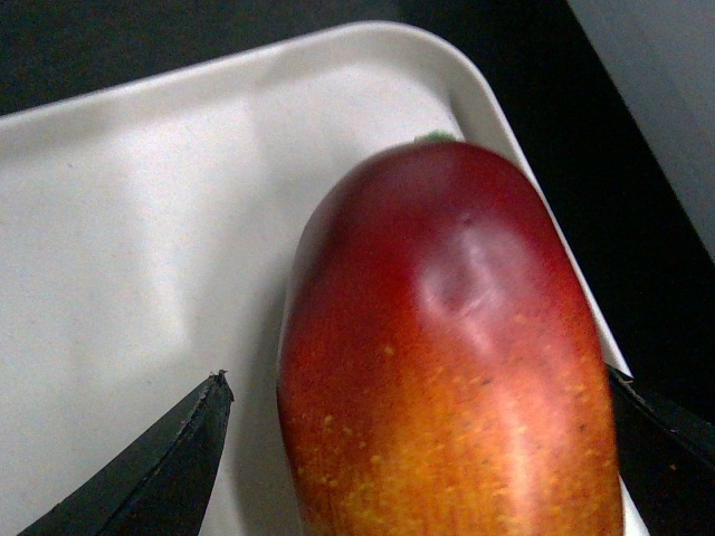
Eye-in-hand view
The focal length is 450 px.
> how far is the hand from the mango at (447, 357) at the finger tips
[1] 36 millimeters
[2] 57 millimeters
[1]
